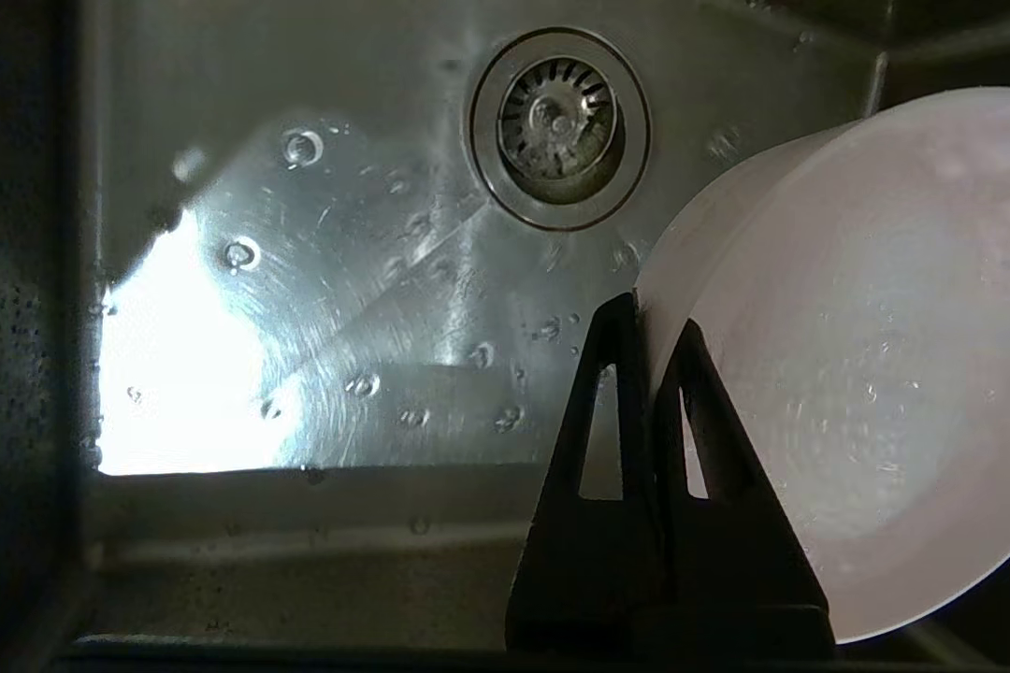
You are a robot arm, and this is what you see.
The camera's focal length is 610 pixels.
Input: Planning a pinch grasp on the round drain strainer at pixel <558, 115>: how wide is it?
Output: roughly 4.5 inches
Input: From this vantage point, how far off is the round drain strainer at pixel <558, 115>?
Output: It's about 14.6 inches away.
